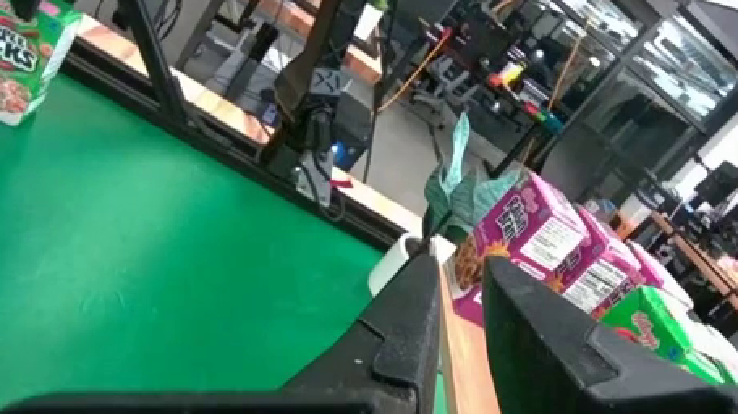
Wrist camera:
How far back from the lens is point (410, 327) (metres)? 0.07 m
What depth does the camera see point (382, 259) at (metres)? 0.70 m
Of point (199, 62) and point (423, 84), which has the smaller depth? Point (199, 62)
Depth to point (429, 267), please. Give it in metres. 0.10 m
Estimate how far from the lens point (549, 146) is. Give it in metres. 4.97 m
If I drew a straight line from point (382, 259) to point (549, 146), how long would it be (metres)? 4.65 m
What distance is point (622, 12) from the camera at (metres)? 4.45 m
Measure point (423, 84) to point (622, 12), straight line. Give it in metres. 1.88 m
